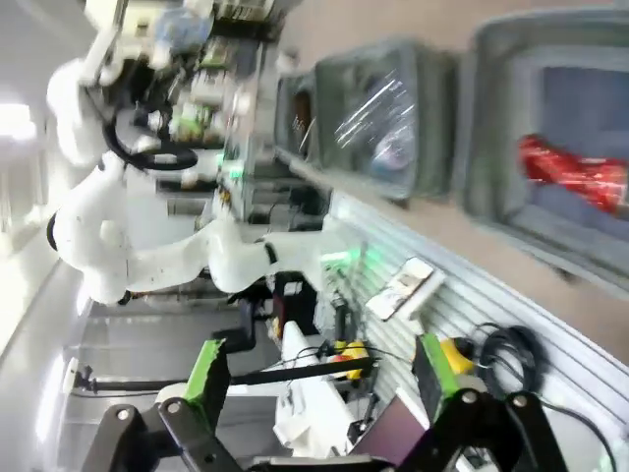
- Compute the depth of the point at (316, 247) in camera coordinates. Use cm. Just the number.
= 97.9
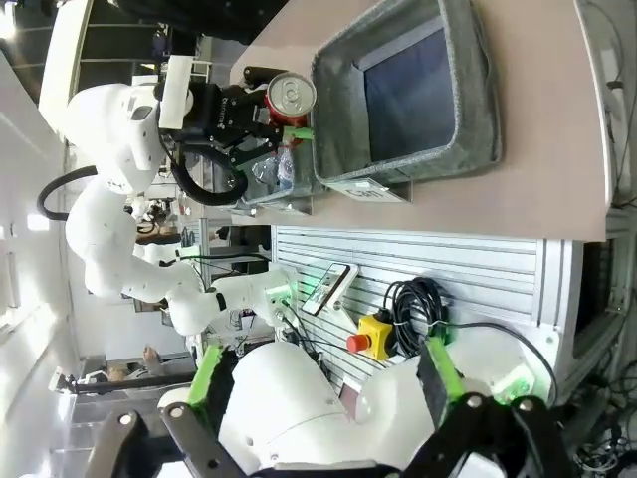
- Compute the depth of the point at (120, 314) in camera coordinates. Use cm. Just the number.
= 498.9
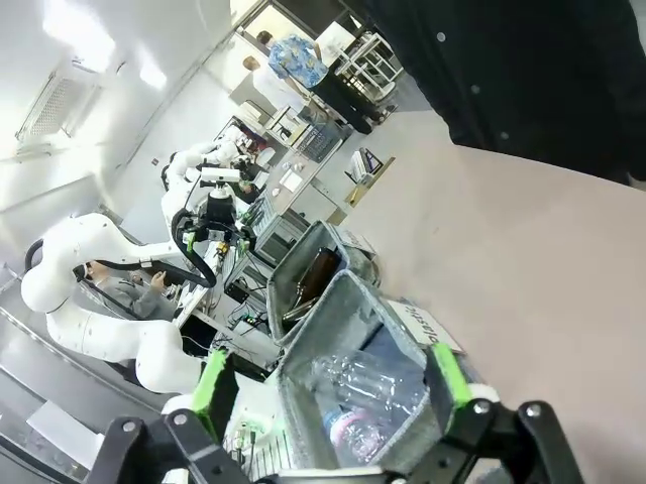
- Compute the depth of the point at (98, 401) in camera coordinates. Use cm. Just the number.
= 284.8
